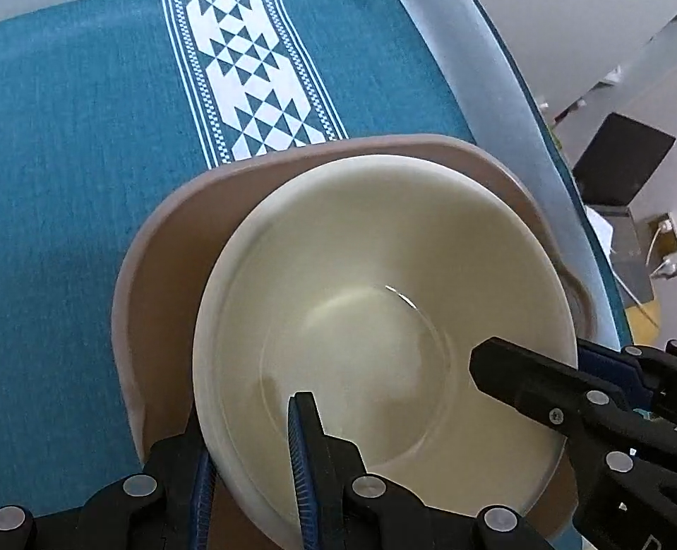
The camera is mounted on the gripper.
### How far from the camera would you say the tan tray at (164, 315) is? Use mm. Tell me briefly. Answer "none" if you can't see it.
The distance between the lens and the tan tray at (164, 315) is 104 mm.

